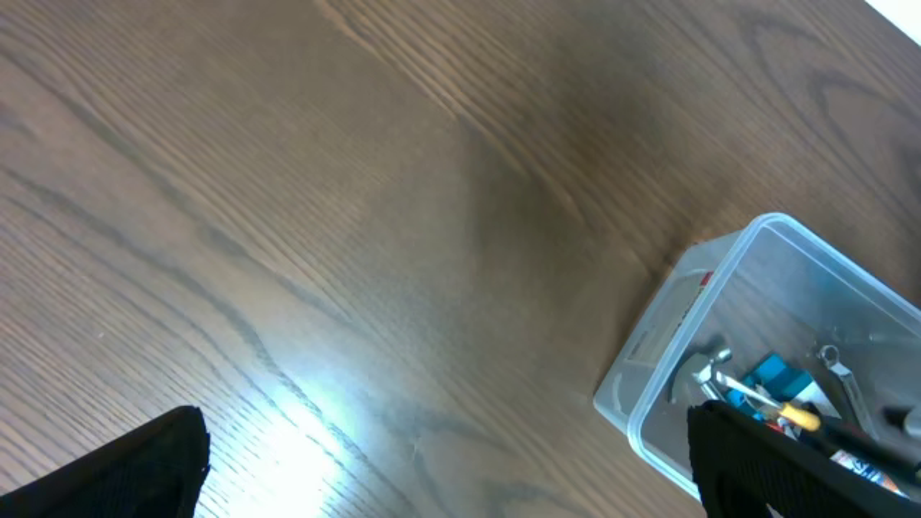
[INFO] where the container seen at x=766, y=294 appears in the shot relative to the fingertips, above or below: above
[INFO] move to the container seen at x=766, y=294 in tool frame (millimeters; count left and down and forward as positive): [-262, 132, 278]
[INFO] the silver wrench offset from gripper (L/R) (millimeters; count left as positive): -318
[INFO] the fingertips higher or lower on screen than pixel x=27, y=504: higher
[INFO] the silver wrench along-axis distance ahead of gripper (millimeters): 255
